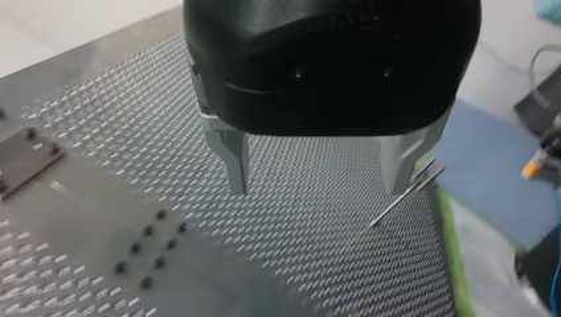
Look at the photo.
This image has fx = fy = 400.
If I'm looking through this camera, how far away is the point at 95,152?
Answer: 498 millimetres.
depth of the point at 76,241
Answer: 402 millimetres.
Is the point at 547,289 out past 530 millimetres from the camera?
Answer: Yes.
Between the point at 191,143 and the point at 61,157, how far is it?
Answer: 195 millimetres.
